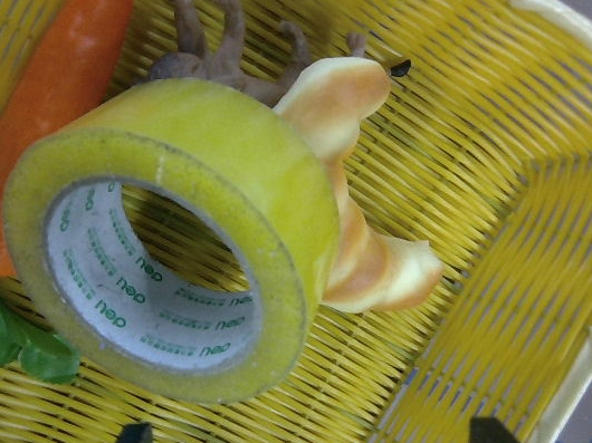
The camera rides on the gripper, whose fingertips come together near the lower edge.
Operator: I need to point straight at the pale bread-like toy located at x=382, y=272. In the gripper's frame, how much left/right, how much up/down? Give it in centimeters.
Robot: right 3.7 cm, up 3.8 cm
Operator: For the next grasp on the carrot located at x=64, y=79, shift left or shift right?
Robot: left
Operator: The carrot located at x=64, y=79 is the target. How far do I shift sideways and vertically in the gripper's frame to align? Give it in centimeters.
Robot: left 9.1 cm, up 11.6 cm
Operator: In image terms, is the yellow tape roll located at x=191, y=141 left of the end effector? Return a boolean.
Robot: true
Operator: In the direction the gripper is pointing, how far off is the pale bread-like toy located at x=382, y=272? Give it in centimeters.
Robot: 7.0 cm
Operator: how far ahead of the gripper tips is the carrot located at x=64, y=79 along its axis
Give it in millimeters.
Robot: 52 mm
